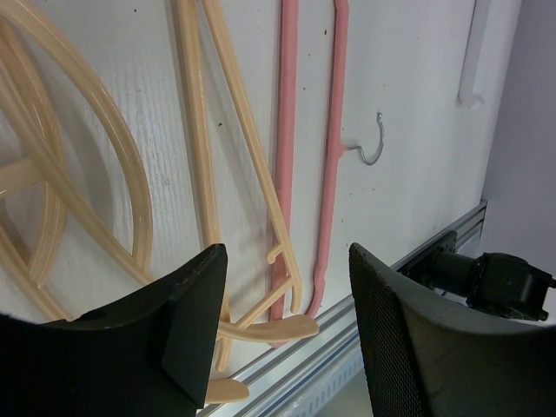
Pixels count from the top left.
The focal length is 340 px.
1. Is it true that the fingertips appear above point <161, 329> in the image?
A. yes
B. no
A. yes
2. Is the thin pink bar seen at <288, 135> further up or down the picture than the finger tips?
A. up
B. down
A. up
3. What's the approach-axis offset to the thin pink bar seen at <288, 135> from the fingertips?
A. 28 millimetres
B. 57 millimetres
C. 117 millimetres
C. 117 millimetres
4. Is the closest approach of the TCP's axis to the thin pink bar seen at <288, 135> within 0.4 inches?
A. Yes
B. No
B. No
